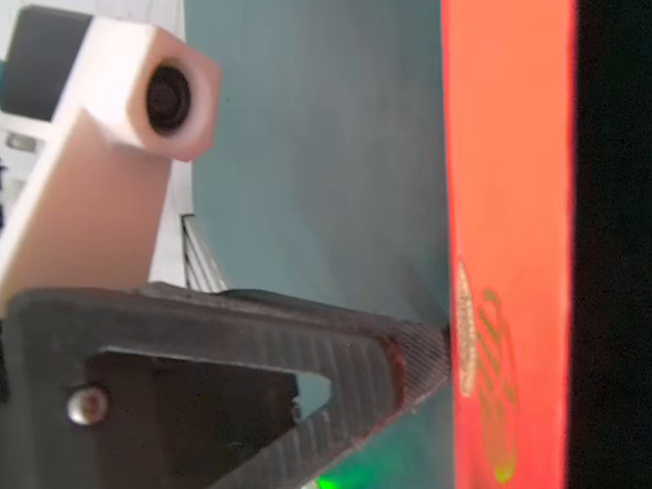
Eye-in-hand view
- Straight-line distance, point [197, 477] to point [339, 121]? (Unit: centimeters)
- 12.1 centimeters
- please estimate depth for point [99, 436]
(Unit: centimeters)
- 11.3 centimeters
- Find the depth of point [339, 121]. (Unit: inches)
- 8.2 inches
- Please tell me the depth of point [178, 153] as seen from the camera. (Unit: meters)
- 0.168 meters
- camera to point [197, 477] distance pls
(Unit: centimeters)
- 13.7 centimeters
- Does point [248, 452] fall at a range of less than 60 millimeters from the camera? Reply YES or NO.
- NO
